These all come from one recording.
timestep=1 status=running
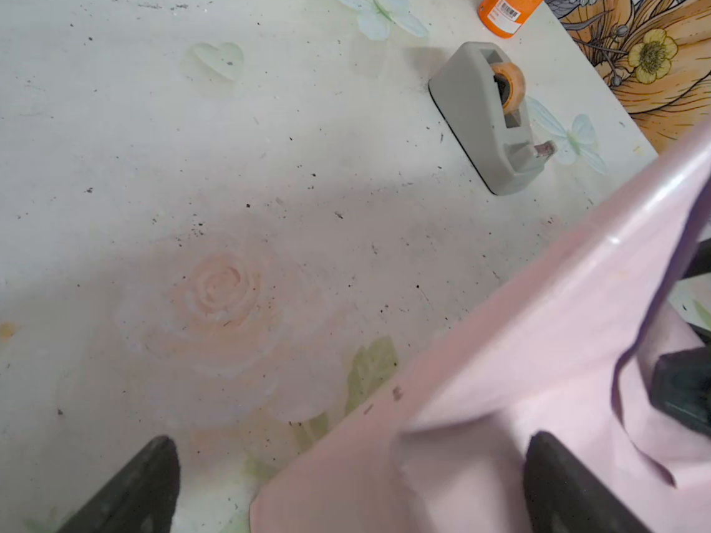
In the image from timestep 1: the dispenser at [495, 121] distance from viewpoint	33.0 cm
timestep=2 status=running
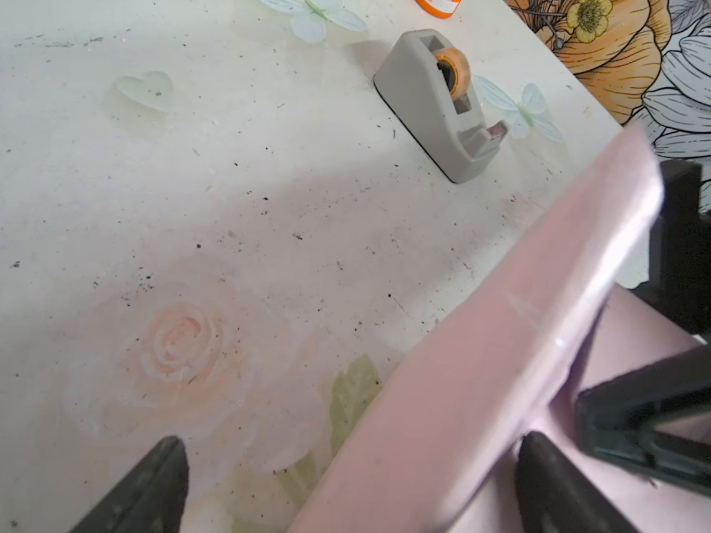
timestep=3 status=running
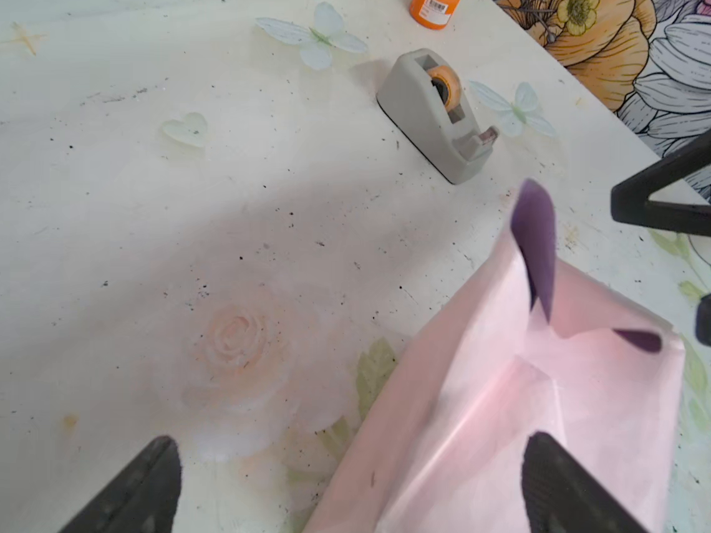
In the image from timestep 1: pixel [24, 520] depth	15.9 cm
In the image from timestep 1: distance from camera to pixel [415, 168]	32.0 cm
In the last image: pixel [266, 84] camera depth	36.6 cm
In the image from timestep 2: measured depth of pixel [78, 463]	17.5 cm
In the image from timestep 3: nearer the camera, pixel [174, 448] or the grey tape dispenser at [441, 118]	pixel [174, 448]
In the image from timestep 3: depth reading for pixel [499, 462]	12.2 cm
